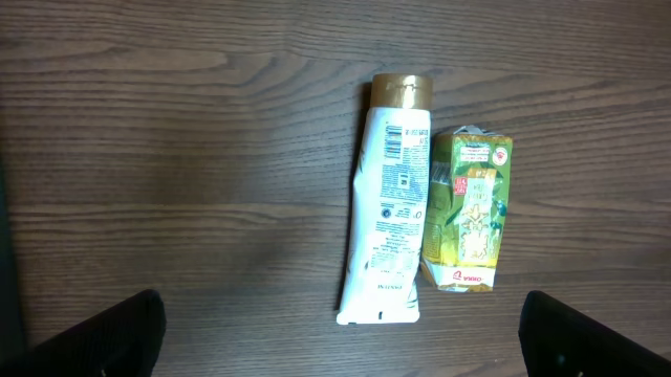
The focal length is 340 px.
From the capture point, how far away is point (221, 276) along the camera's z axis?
285 millimetres

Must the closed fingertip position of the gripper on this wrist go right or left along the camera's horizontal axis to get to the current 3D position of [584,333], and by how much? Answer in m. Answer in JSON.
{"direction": "right", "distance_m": 0.053}

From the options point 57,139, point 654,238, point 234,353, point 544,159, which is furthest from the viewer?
point 654,238

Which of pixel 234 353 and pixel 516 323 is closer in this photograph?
pixel 234 353

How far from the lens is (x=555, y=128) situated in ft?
1.06

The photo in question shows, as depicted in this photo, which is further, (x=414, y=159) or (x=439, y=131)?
(x=439, y=131)

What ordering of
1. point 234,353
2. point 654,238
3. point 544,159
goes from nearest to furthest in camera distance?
1. point 234,353
2. point 544,159
3. point 654,238

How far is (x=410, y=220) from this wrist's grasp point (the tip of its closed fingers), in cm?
18.9

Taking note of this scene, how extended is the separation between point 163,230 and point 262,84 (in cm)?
14.4

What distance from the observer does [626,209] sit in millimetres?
345

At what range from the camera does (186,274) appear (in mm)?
280

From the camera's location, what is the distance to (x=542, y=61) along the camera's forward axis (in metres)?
0.32

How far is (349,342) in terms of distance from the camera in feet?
1.01

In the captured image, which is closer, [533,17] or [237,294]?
[237,294]

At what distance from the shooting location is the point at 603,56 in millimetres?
326

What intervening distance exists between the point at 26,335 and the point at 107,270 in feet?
0.26

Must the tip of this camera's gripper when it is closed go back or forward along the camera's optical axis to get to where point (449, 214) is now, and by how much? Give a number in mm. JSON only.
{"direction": "forward", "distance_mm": 167}

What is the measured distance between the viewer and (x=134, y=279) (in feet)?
0.90

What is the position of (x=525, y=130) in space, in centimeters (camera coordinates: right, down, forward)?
(17.8, -5.6, 31.9)

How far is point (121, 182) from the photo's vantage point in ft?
0.87

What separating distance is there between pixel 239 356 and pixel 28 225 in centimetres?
19.5

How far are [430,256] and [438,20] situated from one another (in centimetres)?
20.5

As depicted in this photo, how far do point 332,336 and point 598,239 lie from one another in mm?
284

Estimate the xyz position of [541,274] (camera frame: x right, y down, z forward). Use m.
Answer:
(0.203, 0.084, 0.335)

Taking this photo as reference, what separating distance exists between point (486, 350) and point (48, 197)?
1.332ft

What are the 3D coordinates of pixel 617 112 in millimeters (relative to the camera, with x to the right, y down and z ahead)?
(278, -77, 334)

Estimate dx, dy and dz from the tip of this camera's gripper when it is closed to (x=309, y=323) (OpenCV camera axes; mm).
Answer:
(-23, 84, 205)
